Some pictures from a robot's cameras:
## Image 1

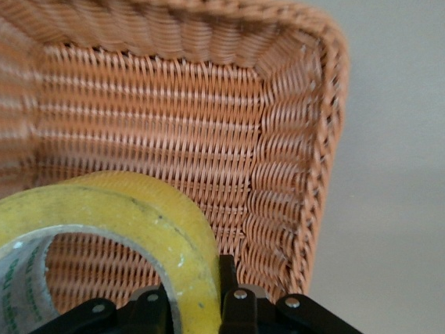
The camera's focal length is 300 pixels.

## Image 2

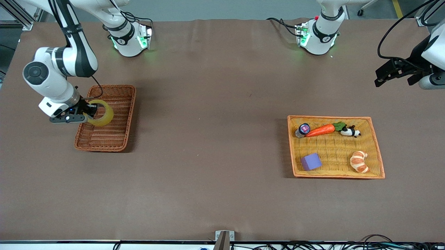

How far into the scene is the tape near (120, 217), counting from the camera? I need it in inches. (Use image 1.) 4.2
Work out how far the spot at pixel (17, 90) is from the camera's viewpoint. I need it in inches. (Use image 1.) 8.2
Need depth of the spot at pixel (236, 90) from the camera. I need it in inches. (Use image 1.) 9.1
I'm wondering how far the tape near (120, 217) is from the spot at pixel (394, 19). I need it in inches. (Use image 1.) 10.4
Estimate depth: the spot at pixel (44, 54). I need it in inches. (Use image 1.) 8.3
